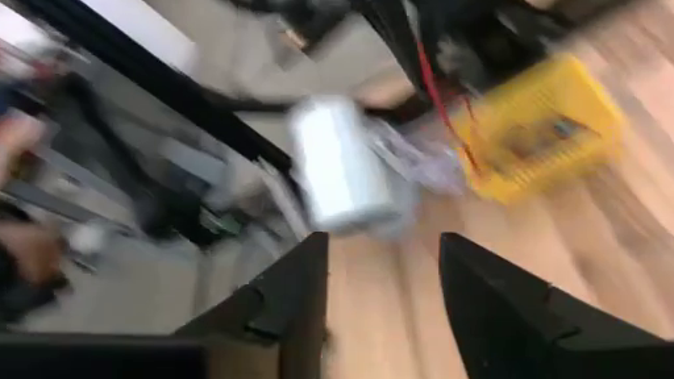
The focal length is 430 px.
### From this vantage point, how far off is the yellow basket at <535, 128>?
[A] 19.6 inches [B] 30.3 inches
[A] 19.6 inches

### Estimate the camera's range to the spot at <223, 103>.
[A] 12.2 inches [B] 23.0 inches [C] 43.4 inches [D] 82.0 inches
[B] 23.0 inches

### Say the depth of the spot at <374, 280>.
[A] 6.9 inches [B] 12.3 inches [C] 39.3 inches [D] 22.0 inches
[D] 22.0 inches

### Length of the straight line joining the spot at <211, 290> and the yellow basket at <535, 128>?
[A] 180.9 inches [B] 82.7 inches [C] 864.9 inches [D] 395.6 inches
[B] 82.7 inches

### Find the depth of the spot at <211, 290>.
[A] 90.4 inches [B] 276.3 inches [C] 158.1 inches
[A] 90.4 inches

